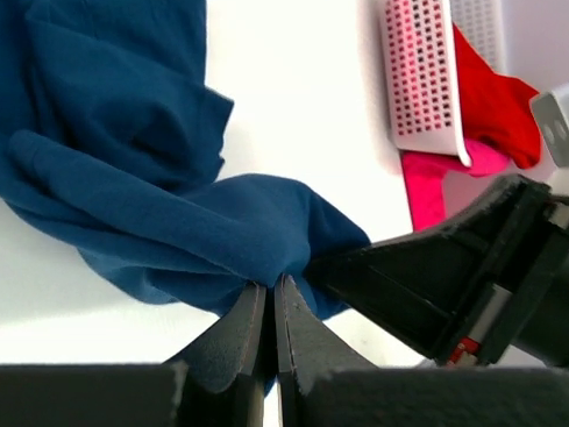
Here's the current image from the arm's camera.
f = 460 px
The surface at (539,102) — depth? 240 mm
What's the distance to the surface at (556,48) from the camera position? 701 mm
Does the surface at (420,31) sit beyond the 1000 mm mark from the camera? No
